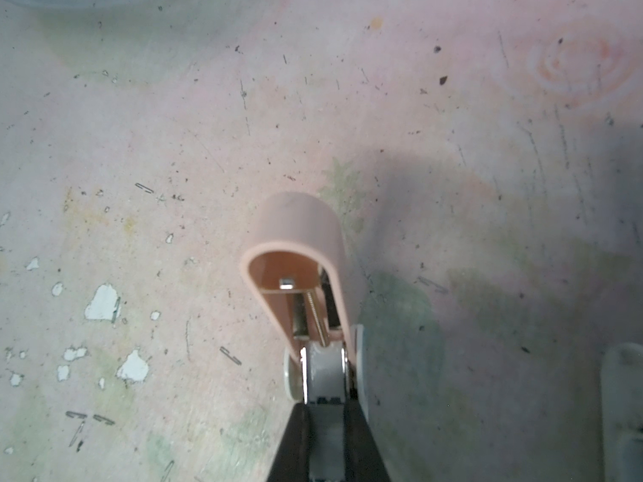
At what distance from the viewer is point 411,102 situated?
0.438ft

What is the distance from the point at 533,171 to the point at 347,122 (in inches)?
3.17

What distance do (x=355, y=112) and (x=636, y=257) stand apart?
122mm

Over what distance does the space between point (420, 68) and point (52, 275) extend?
0.702 feet

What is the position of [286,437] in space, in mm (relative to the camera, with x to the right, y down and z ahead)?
(-9, 47, 72)

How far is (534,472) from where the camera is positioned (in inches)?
3.89

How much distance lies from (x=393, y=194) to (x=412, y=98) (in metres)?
0.044

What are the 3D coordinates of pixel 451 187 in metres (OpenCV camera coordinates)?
(0.055, -0.021, 0.123)

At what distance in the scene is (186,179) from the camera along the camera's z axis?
0.492ft

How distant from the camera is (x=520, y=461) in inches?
3.94

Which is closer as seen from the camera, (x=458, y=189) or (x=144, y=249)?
(x=458, y=189)

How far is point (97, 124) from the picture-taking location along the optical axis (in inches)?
6.66

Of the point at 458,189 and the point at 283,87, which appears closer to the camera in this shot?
the point at 458,189

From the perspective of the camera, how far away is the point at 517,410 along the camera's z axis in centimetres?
10.3

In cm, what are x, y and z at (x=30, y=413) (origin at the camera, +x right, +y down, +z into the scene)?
(-14.8, 8.2, 14.4)

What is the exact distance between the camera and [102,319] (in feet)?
0.475

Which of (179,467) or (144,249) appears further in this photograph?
(144,249)

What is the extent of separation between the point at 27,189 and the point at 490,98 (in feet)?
0.826

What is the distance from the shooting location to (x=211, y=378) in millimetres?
128

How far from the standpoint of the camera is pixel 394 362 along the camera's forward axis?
11.4cm

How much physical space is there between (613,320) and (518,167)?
0.206 feet
